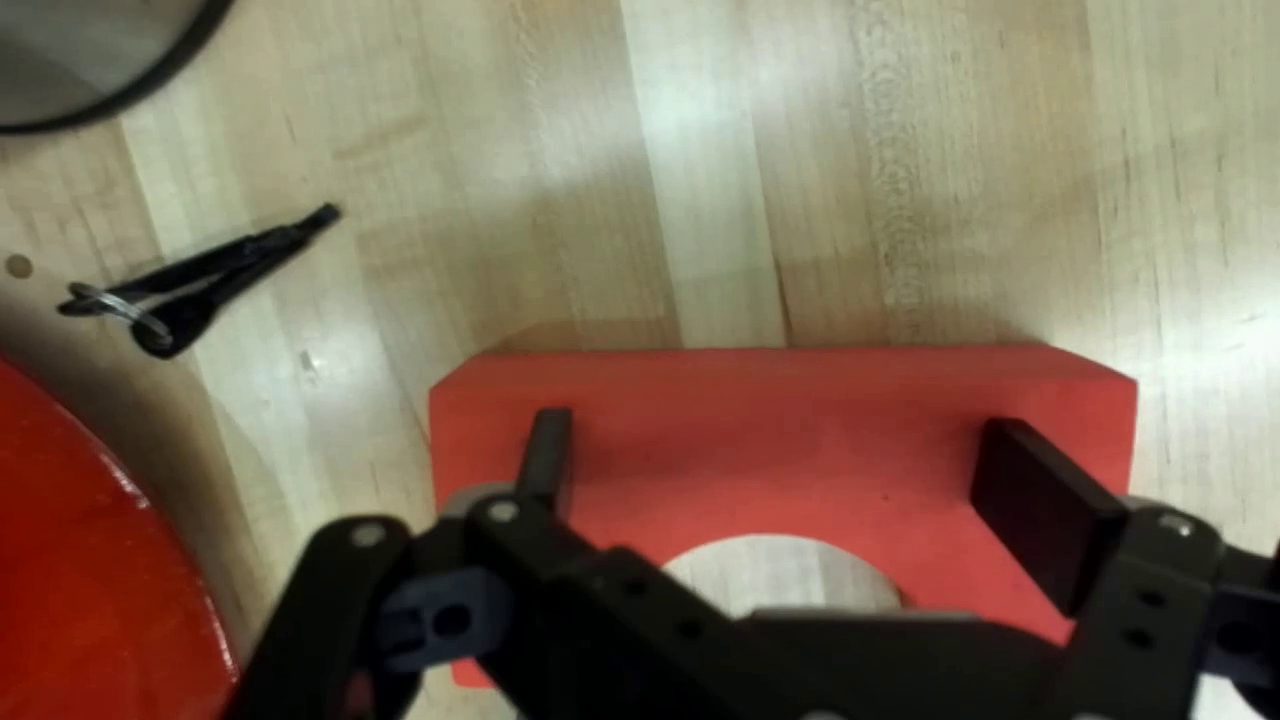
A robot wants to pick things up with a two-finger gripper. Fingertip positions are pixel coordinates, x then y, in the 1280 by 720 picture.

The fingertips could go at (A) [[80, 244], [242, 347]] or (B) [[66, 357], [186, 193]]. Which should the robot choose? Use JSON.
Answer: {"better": "A", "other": "blocked"}

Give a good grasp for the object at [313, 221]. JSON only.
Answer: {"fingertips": [[110, 182], [227, 404]]}

